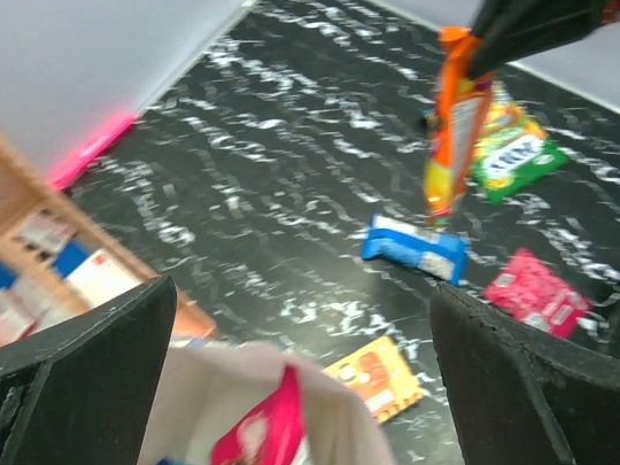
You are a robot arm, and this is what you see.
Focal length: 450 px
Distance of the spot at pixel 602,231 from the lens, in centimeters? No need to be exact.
60 cm

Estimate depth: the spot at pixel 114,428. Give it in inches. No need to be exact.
4 in

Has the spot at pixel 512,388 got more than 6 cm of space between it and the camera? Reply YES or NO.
YES

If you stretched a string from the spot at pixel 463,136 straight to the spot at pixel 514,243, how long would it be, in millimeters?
316 mm

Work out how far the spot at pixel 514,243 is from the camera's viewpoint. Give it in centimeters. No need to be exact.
60 cm

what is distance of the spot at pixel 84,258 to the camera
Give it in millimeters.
546 mm

